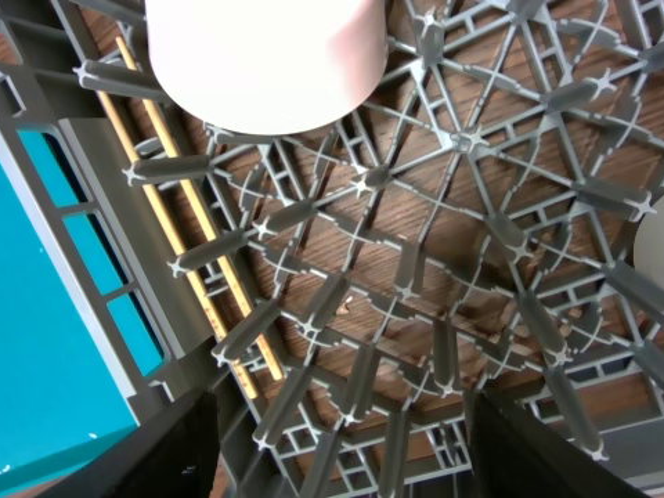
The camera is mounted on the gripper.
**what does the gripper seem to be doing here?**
it seems to be working over a dish rack, probably to put dishes or utensils in or take them out.

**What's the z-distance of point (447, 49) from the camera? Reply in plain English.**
It's 25.0cm away.

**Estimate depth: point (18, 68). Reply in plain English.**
The camera is 24.9cm from point (18, 68).

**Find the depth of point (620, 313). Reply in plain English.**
26.6cm from the camera.

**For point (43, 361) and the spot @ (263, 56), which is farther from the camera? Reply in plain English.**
Point (43, 361), I'd say.

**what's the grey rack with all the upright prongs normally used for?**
it looks like a dish rack, which is normally used to hold dishes while they drain or get washed.

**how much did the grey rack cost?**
i can't tell the price of the rack from a photo.

